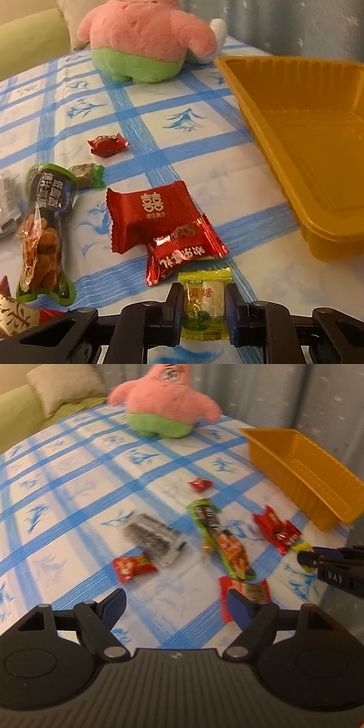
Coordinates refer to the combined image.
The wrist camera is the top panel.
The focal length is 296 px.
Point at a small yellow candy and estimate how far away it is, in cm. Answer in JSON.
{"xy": [204, 309], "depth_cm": 13.1}
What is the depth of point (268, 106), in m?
0.331
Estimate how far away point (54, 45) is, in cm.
112.2
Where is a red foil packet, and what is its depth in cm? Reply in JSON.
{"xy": [185, 255], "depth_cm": 17.9}
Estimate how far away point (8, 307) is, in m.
0.141
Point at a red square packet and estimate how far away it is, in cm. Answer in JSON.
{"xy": [147, 216], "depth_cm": 18.8}
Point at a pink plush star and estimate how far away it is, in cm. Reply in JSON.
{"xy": [141, 34], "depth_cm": 33.8}
